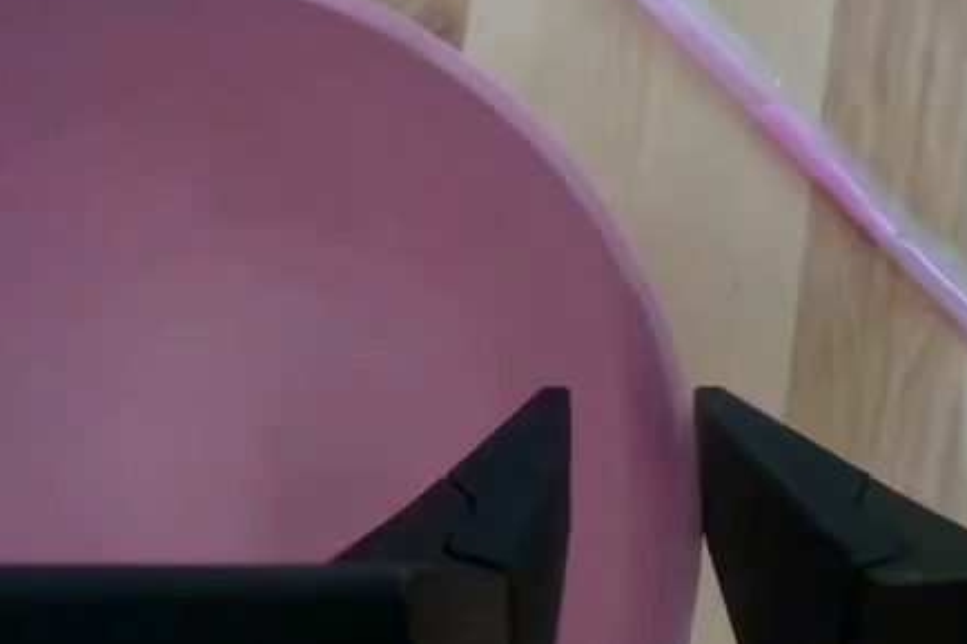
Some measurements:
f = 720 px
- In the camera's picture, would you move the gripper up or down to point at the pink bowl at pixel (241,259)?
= up
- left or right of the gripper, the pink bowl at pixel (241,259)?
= left
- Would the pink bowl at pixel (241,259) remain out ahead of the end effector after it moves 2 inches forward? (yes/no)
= No
